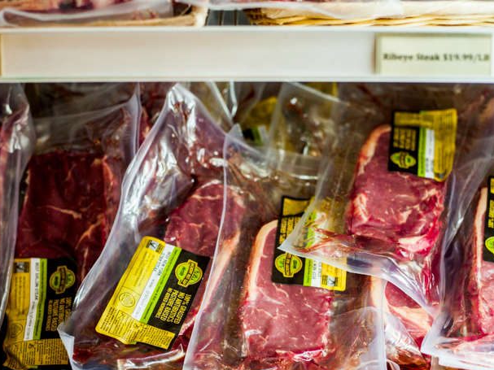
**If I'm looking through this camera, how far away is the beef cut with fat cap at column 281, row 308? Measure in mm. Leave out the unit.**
819

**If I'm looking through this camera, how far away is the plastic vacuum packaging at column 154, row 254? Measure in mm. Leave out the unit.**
840

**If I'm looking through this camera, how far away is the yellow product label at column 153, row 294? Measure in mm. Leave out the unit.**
822

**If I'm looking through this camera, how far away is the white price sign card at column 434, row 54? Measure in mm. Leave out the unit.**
738

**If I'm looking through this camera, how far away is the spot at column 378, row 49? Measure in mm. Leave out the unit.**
733

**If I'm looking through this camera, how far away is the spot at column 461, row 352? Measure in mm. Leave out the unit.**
781

